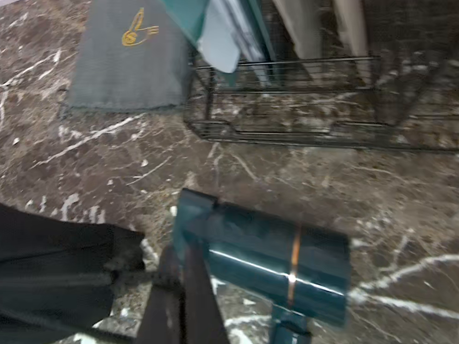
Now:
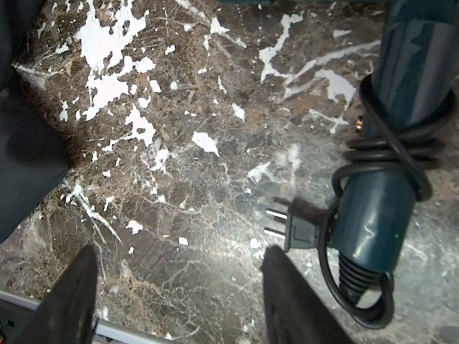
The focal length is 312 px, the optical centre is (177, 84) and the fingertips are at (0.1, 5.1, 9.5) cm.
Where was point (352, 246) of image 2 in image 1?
out of view
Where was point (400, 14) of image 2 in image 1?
[279, 314]
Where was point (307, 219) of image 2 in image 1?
out of view
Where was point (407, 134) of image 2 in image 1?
out of view
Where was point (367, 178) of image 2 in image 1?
out of view
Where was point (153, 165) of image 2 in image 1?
out of view
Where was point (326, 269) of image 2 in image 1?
out of view
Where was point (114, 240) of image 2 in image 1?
out of view
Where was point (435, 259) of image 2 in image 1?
out of view
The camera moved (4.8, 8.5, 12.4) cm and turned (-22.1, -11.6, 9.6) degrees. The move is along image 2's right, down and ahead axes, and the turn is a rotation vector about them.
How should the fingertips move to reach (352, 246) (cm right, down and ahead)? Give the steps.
Same point in image 1: out of view, so can't triangulate
Depth ≈ 16.6 cm
Right of the camera ≈ 9.3 cm
Down from the camera ≈ 8.1 cm
Offset = (right, down, depth) − fingertips = (9.3, 8.1, 16.6) − (0.1, 5.1, 9.5) = (9.2, 3.0, 7.1) cm
Between the fingers? no
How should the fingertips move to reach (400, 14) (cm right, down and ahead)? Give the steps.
Same point in image 1: (279, 314)
Lens distortion: small, but non-square pixels can throw off triangulation
Depth ≈ 15.7 cm
Right of the camera ≈ 11.2 cm
Down from the camera ≈ -3.3 cm
Offset = (right, down, depth) − fingertips = (11.2, -3.3, 15.7) − (0.1, 5.1, 9.5) = (11.1, -8.4, 6.2) cm
Between the fingers? no
